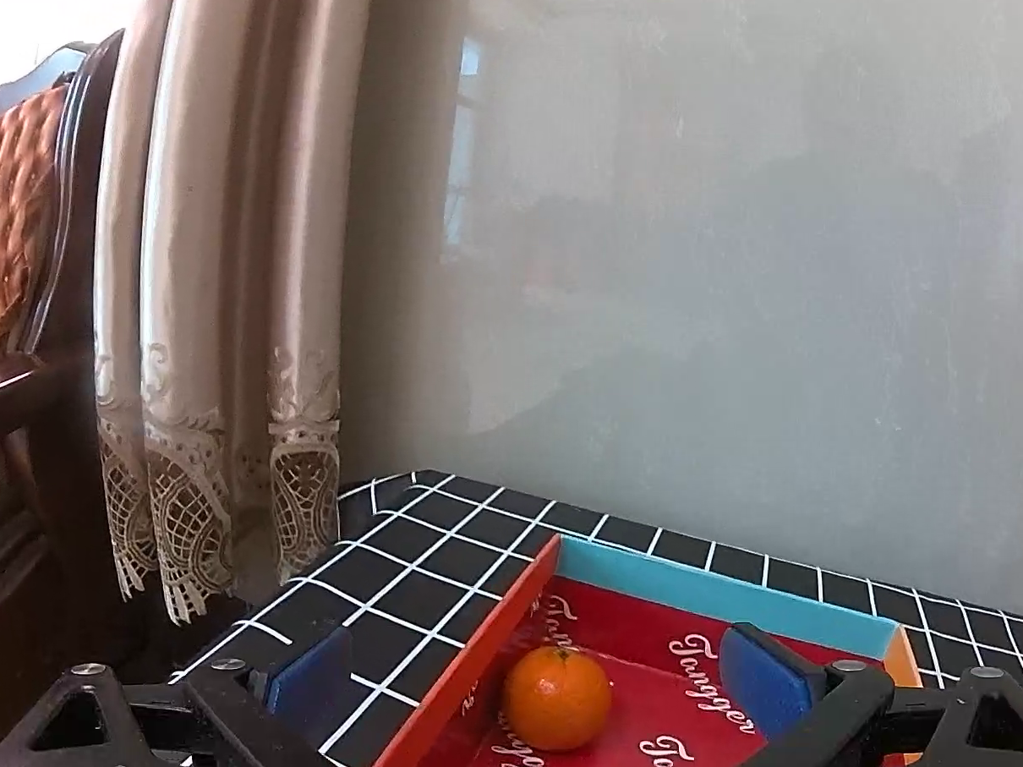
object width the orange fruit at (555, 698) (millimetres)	40
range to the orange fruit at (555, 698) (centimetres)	22.0
